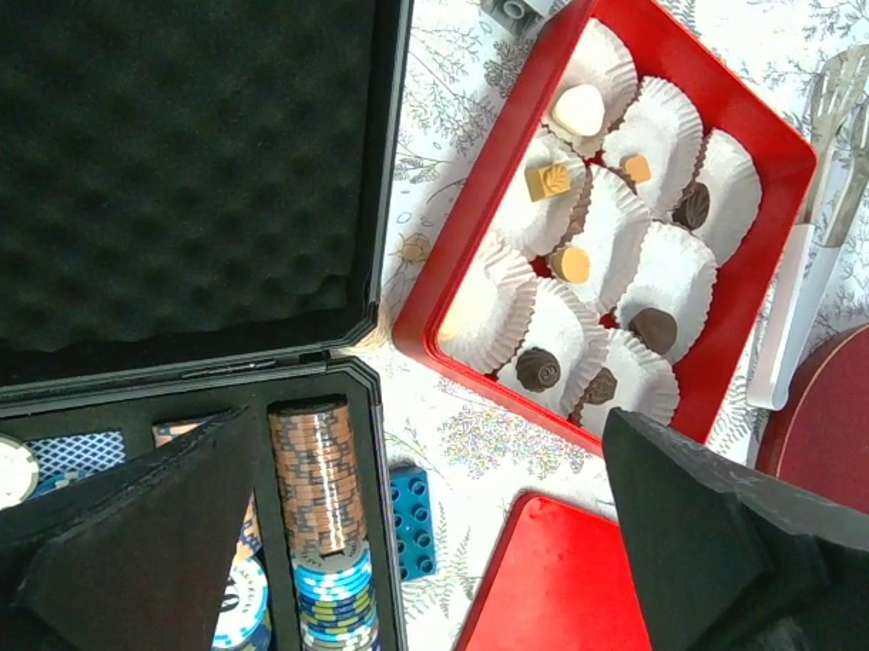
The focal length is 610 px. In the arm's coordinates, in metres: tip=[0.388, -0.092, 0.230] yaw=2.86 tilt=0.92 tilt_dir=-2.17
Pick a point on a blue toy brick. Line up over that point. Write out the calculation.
Blue toy brick: pixel (406, 477)
Where the gripper would land: (306, 381)
Gap right in the image ≈ 0.064 m
Gap up in the image ≈ -0.060 m
Image right, in the arm's axes = (cos(yaw), sin(yaw)) = (cos(2.86), sin(2.86)) = (-0.961, 0.278)
Image up, in the arm's axes = (-sin(yaw), cos(yaw)) = (-0.278, -0.961)
Move = gap right × image right + gap up × image up = 0.064 × (-0.961, 0.278) + (-0.060) × (-0.278, -0.961) = (-0.045, 0.075) m
Target = tip + move = (0.388, -0.092) + (-0.045, 0.075) = (0.343, -0.017) m
Length of the move = √((-0.045)² + 0.075²) = 0.087 m
Already lined up (within 0.02 m)? 0.087 ≥ 0.02, so no
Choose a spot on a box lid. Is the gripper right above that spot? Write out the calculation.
Box lid: pixel (113, 174)
Where the gripper would land: (306, 381)
Gap right in the image ≈ -0.081 m
Gap up in the image ≈ 0.083 m
Image right, in the arm's axes = (cos(yaw), sin(yaw)) = (cos(2.86), sin(2.86)) = (-0.961, 0.278)
Image up, in the arm's axes = (-sin(yaw), cos(yaw)) = (-0.278, -0.961)
Move = gap right × image right + gap up × image up = -0.081 × (-0.961, 0.278) + 0.083 × (-0.278, -0.961) = (0.055, -0.102) m
Target = tip + move = (0.388, -0.092) + (0.055, -0.102) = (0.443, -0.194) m
Length of the move = √(0.055² + (-0.102)²) = 0.116 m
Lined up (within 0.02 m)? 0.116 ≥ 0.02, so no
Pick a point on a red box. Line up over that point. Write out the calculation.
Red box: pixel (671, 57)
Where the gripper would land: (306, 381)
Gap right in the image ≈ 0.233 m
Gap up in the image ≈ 0.204 m
Image right, in the arm's axes = (cos(yaw), sin(yaw)) = (cos(2.86), sin(2.86)) = (-0.961, 0.278)
Image up, in the arm's axes = (-sin(yaw), cos(yaw)) = (-0.278, -0.961)
Move = gap right × image right + gap up × image up = 0.233 × (-0.961, 0.278) + 0.204 × (-0.278, -0.961) = (-0.281, -0.131) m
Target = tip + move = (0.388, -0.092) + (-0.281, -0.131) = (0.107, -0.223) m
Length of the move = √((-0.281)² + (-0.131)²) = 0.310 m
Already lined up (within 0.02 m)? 0.310 ≥ 0.02, so no
